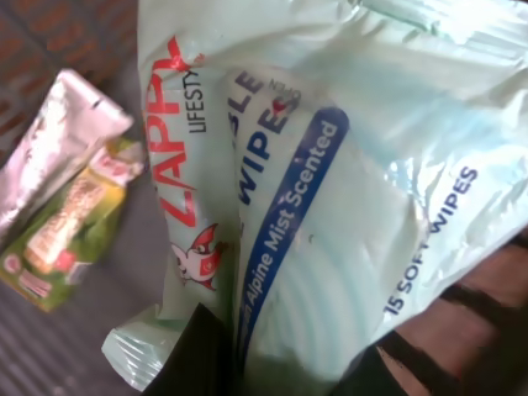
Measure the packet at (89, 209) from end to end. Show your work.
Actual span ≈ 13.9 cm
Endpoints: (20, 293), (141, 147)
Span in the image = sqrt((141 - 20)^2 + (293 - 147)^2) = 190 px
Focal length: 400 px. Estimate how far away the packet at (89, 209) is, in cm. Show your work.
Distance = focal length * actual span / span in the image = 400 * 13.9 / 190 = 29.3 cm
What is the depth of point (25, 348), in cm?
32.8
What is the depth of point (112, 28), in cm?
28.9
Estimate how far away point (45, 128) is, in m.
0.291
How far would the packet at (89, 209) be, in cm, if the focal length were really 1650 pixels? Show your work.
Distance = focal length * actual span / span in the image = 1650 * 13.9 / 190 = 120.7 cm
